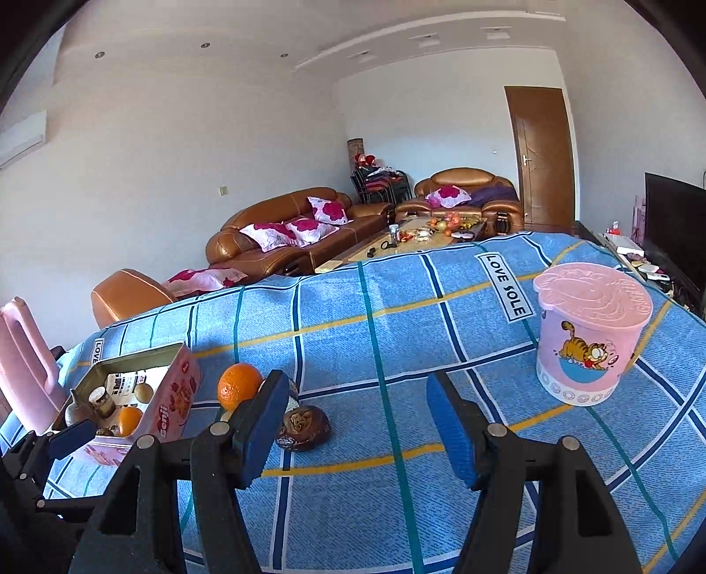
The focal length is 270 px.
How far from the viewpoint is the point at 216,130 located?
6.864 ft

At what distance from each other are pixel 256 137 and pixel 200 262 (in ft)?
5.12

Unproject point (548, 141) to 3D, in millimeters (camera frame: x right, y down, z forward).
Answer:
(2704, -2283, 2567)

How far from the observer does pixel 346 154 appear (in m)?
3.88

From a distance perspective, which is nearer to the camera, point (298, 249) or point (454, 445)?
point (454, 445)

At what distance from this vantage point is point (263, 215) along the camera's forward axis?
2511 millimetres

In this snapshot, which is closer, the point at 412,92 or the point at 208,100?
the point at 208,100

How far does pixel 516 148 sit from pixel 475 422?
13.830 feet

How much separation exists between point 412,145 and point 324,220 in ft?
6.69

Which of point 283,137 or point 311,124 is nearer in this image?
point 283,137

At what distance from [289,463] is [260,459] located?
0.376 feet

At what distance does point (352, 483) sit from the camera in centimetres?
14.7

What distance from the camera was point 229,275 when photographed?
151.0cm

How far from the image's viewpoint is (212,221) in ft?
7.60

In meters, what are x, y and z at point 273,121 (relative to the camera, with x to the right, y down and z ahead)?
(-1.014, -2.239, 2.662)

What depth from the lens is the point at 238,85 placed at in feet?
6.96

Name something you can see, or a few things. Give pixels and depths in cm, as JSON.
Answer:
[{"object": "dark fruit", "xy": [304, 426], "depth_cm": 17.5}, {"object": "cartoon cat", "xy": [576, 346], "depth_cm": 13.5}]

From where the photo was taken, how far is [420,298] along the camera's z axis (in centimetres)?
28.1
